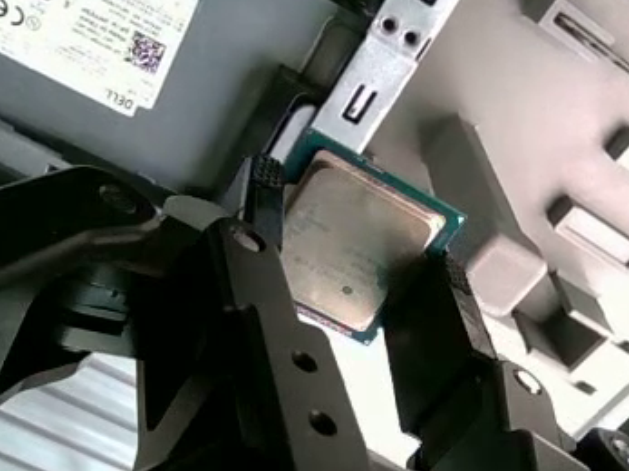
[request] Compared with the point at <586, 169>, is the point at <84, 93> closer to the camera?
[reply] Yes
[request] Estimate the camera's range to the point at <419, 33>. No need to be exact. Tell me briefly.
[reply] Looks like 20 centimetres.
[request] Is the camera more than 50 centimetres away from the point at <33, 62>?
[reply] No
[request] Tell me the distance between the camera and the point at <528, 412>. No need to be exact. Tell me briefly.
[reply] The point at <528, 412> sits about 11 centimetres away.
[request] Compute the depth of the point at <227, 272> in camera coordinates. No need to be exact. Tell me briefly.
[reply] It's about 10 centimetres away.
[request] depth from camera for the point at <595, 182>
No need to be exact. Tell me briefly.
[reply] Maybe 40 centimetres.
[request] Now find how far the point at <419, 33> is from the point at <227, 272>. No need to be exact. Tell me briefly.
[reply] ~12 centimetres
